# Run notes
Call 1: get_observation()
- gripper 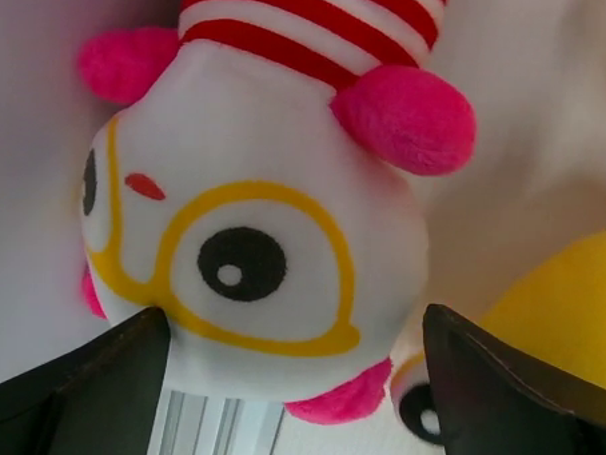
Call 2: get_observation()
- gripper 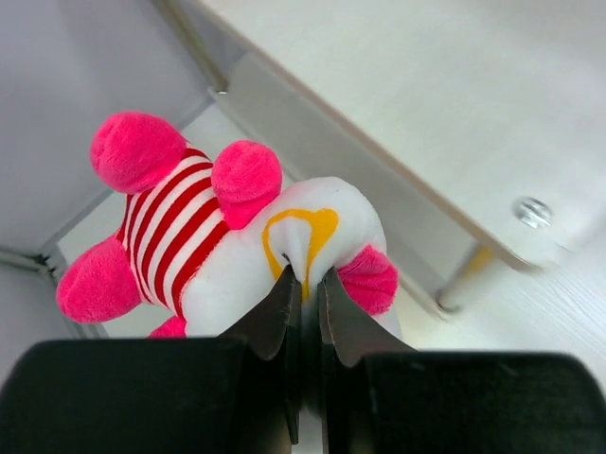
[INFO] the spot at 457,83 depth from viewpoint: 181 millimeters
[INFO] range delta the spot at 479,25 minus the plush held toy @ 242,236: 33 millimeters
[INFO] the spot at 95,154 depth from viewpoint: 164 millimeters
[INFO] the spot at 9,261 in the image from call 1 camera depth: 154 millimeters
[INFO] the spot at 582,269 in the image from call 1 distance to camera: 133 millimeters
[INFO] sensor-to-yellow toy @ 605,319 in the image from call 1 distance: 123 millimeters
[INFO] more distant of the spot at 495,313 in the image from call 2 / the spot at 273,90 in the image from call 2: The spot at 273,90 in the image from call 2
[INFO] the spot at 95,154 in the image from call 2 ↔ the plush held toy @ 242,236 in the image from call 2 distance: 77 millimeters
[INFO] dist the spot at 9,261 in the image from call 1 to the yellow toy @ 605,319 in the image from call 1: 163 millimeters
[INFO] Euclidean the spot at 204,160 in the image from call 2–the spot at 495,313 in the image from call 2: 416 millimeters
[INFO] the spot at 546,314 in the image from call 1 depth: 134 millimeters
